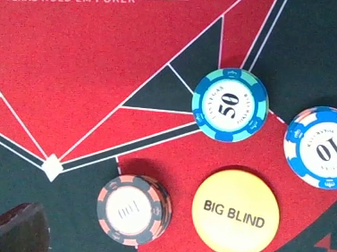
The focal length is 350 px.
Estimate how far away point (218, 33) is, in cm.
20.4
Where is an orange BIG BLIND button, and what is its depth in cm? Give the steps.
Pixel: (234, 211)
Edges: (202, 184), (269, 243)
Size in the image = sqrt((269 - 202)**2 + (243 - 184)**2) = 89 px
Actual size ~ 4.9 cm
Depth = focal length * actual size / size in the image = 350 * 4.9 / 89 = 19.3 cm
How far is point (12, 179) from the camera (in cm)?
22.9
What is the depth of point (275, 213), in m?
0.19
